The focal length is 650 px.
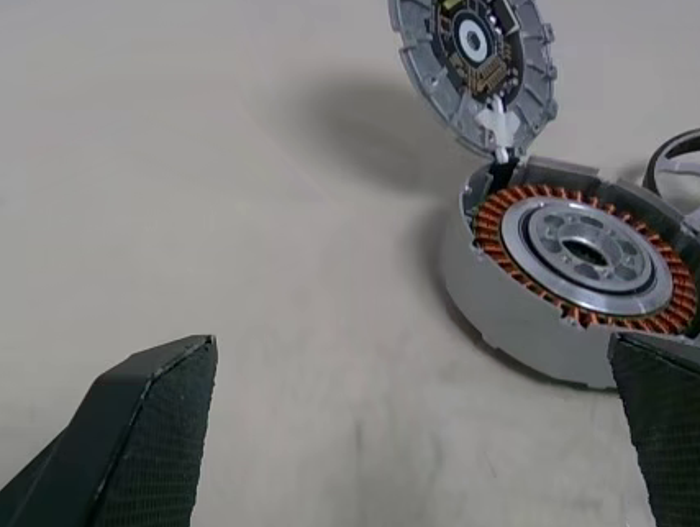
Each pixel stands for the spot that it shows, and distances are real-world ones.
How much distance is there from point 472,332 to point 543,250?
2.8 centimetres

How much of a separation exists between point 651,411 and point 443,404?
0.064 metres

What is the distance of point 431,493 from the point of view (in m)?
0.130

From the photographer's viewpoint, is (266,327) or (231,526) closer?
(231,526)

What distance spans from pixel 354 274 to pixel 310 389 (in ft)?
0.135

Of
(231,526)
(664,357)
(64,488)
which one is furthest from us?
(231,526)

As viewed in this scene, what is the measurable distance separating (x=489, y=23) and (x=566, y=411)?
0.392 ft

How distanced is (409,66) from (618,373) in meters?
0.104

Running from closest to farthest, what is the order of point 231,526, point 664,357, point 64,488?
point 64,488 → point 664,357 → point 231,526

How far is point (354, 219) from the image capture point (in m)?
0.193

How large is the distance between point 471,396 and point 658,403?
0.067 meters

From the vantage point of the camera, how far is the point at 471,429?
145 mm

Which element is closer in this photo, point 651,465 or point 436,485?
point 651,465

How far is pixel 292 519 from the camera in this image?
0.119 m

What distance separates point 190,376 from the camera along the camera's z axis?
0.089 metres

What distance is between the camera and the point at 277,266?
0.172 m

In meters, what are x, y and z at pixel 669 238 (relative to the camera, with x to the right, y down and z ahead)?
(0.093, -0.007, 0.188)

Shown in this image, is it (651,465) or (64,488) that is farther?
(651,465)

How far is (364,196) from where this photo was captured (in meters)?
0.201

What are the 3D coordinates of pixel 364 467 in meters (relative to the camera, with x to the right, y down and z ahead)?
(0.003, 0.042, 0.132)

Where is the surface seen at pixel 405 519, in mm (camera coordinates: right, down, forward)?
(11, 50, 124)

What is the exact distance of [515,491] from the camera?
13.4cm

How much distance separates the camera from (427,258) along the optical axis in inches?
7.32
